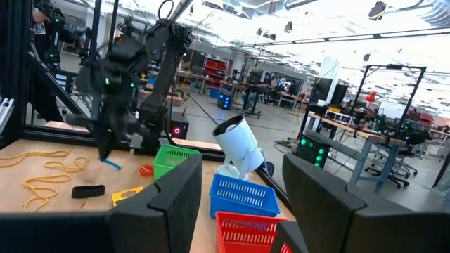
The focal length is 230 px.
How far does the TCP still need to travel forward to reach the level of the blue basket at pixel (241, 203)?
0.311 meters.
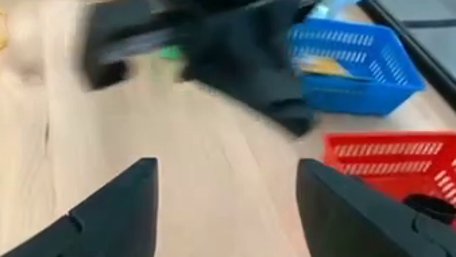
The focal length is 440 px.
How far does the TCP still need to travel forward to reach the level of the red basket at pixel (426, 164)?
0.297 meters.
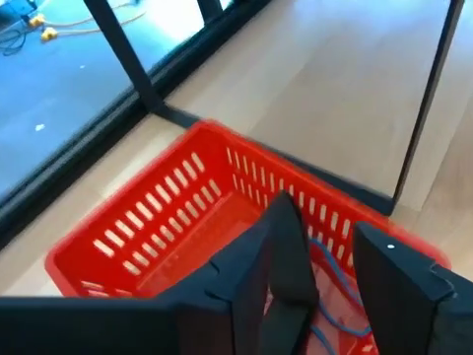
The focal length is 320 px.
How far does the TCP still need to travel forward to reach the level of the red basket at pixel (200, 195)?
0.095 meters.
